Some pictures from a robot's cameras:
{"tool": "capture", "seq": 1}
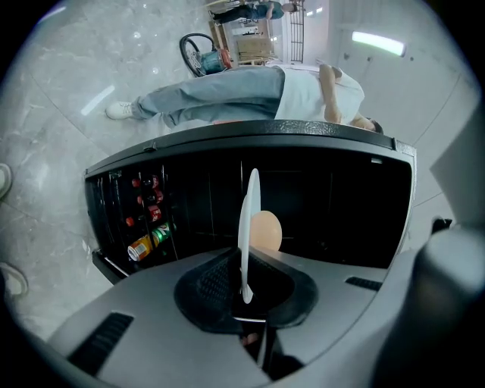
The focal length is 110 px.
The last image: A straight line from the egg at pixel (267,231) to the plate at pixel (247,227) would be 1.3 in long.
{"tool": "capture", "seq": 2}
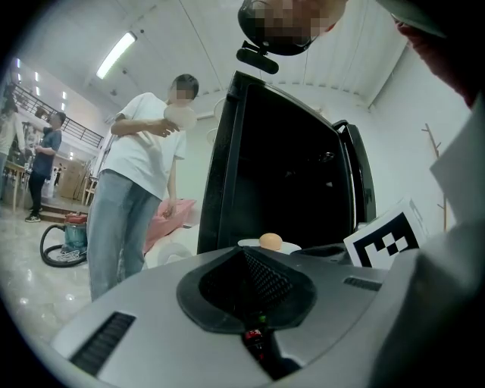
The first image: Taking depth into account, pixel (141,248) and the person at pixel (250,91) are 29.0 in apart.
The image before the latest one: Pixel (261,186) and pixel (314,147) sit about 12.3 in from each other.
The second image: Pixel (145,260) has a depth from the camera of 26.6 in.
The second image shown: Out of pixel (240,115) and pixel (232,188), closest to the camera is pixel (232,188).
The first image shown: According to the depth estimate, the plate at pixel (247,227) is 3.9 in from the camera.
